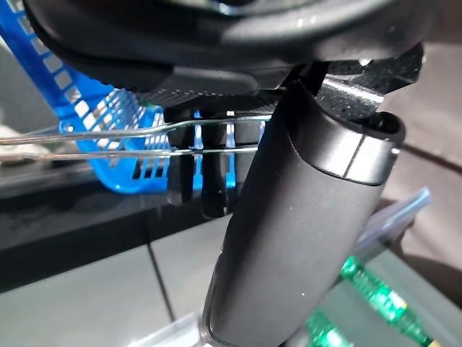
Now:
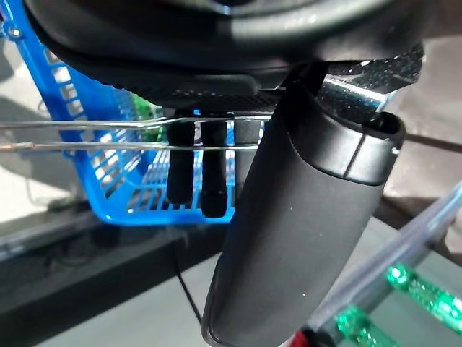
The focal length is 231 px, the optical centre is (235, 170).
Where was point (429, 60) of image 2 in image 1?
hidden
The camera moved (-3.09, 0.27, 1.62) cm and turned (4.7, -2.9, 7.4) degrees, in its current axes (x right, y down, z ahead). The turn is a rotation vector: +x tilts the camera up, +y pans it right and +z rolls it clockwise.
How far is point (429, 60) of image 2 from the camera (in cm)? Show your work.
In image 1: hidden, so can't triangulate
Depth by eye ~ 81.1 cm
